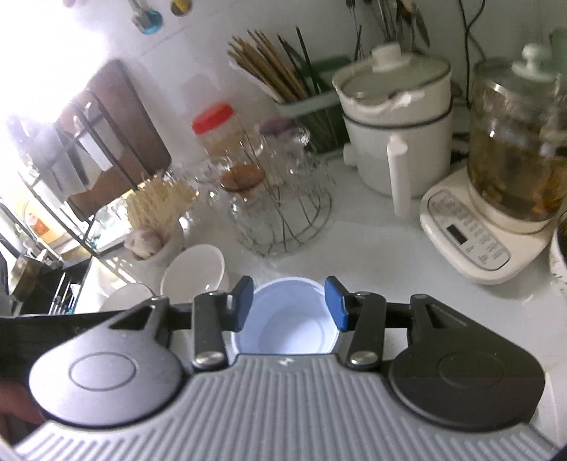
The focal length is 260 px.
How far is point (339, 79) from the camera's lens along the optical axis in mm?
335

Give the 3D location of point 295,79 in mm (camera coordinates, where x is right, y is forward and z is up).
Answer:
(14, 427, 249)

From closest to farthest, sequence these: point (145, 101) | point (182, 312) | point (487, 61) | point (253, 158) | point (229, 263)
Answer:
1. point (182, 312)
2. point (487, 61)
3. point (253, 158)
4. point (229, 263)
5. point (145, 101)

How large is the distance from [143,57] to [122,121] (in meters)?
0.15

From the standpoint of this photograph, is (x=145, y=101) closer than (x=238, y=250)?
No

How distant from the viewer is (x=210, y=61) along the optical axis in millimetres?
446

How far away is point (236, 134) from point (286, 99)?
0.12m

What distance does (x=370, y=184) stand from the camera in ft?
1.32

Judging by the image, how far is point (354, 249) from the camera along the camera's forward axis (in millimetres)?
352

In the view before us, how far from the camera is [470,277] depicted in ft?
0.76

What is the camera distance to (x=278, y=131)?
38.1 cm

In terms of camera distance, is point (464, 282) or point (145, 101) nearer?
point (464, 282)

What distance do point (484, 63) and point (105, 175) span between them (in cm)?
71.4

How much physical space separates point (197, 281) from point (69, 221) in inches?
21.18

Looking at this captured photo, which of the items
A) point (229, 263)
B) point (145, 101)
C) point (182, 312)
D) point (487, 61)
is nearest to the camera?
point (182, 312)

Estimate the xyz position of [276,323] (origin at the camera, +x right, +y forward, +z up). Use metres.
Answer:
(-0.013, 0.310, -0.132)

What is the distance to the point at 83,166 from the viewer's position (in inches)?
16.93

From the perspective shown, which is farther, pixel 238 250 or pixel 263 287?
pixel 238 250

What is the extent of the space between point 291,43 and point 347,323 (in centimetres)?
50.9

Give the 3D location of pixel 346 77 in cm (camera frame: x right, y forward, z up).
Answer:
(8.5, 33.4, 20.2)

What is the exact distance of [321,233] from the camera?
0.39 metres

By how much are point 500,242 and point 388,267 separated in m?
0.15

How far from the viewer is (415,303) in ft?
0.27
